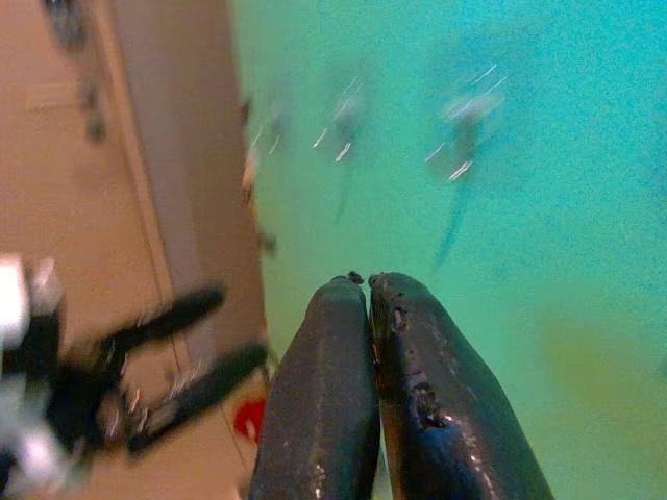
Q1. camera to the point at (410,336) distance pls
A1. around 6.8 cm

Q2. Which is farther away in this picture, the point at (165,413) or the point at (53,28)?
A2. the point at (53,28)

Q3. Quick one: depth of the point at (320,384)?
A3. around 6.0 cm

